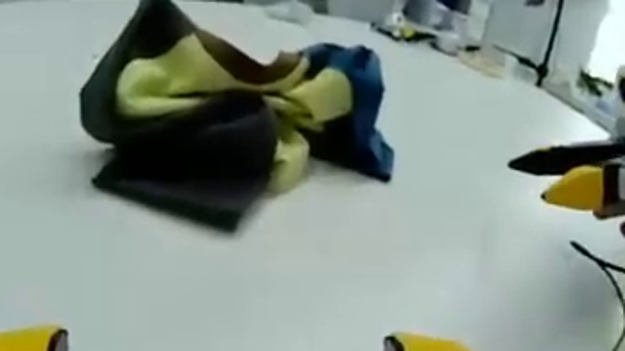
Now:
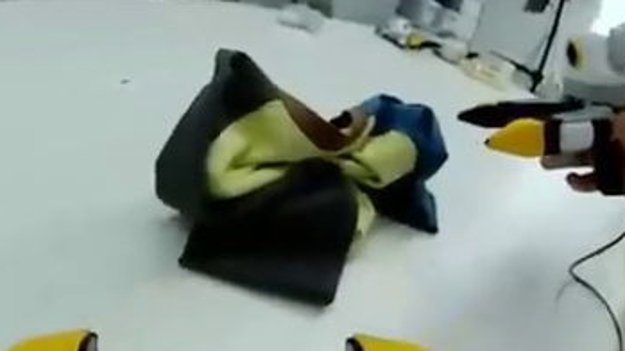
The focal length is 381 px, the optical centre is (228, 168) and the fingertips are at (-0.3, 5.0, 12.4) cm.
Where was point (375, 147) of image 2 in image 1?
[308, 86]
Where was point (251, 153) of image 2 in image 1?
[170, 84]
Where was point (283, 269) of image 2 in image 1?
[194, 191]
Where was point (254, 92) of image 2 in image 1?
[172, 27]
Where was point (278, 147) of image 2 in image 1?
[194, 77]
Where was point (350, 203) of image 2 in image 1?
[269, 133]
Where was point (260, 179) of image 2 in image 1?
[173, 105]
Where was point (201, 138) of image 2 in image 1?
[115, 66]
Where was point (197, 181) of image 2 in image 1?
[109, 105]
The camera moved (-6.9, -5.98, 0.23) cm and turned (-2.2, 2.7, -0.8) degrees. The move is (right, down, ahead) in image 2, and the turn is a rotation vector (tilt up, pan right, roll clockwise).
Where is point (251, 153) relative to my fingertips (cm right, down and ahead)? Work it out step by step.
Same point in image 1: (170, 84)
Lens distortion: small
With the camera's turn undone = (170, 84) rotated by (2.2, -2.7, 0.8) degrees = (152, 67)
Disparity in x = 152 − 251 = -99 px
Pixels from centre = 152 − 228 = -76 px
Depth = (focal length × move right − pixels from centre × move ahead) ÷ disparity = (381 × (-6.9) − (-76) × 0.23) ÷ (-99) = (-2628.9 − (-17.48)) ÷ (-99) = -2611.42 ÷ (-99) = 26.4 cm
Right of the camera = (x − centre x) × depth ÷ focal length = (251 − 228) × 26.4 ÷ 381 = 1.6 cm
Down from the camera = (y − centre y) × depth ÷ focal length = (153 − 168) × 26.4 ÷ 381 = -1.0 cm
Offset = (right, down, depth) − fingertips = (1.6, -1.0, 26.4) − (-0.3, 5.0, 12.4) = (1.9, -6.0, 14.0) cm
Would closing now pinch that exact spot? no
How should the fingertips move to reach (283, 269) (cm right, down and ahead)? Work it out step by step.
Same point in image 1: (194, 191)
Lens distortion: small
With the camera's turn undone = (194, 191) rotated by (2.2, -2.7, 0.8) degrees = (176, 176)
Disparity in x = 176 − 283 = -107 px
Pixels from centre = 176 − 228 = -52 px
Depth = (focal length × move right − pixels from centre × move ahead) ÷ disparity = (381 × (-6.9) − (-52) × 0.23) ÷ (-107) = (-2628.9 − (-11.96)) ÷ (-107) = -2616.94 ÷ (-107) = 24.5 cm
Right of the camera ≈ 3.7 cm
Down from the camera ≈ 6.7 cm
Offset = (right, down, depth) − fingertips = (3.7, 6.7, 24.5) − (-0.3, 5.0, 12.4) = (4.0, 1.7, 12.1) cm
Would closing now pinch that exact spot? no
